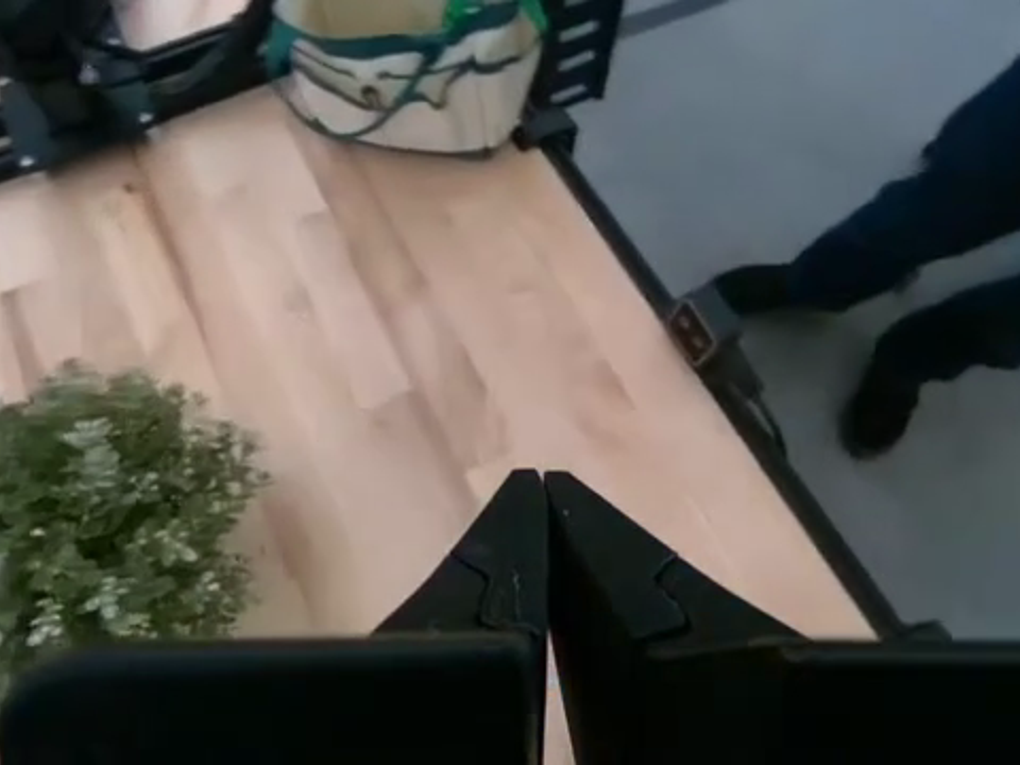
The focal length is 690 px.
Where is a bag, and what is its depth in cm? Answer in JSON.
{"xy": [413, 66], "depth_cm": 50.2}
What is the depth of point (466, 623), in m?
0.062
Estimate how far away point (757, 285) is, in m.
1.459
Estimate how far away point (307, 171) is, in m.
0.619
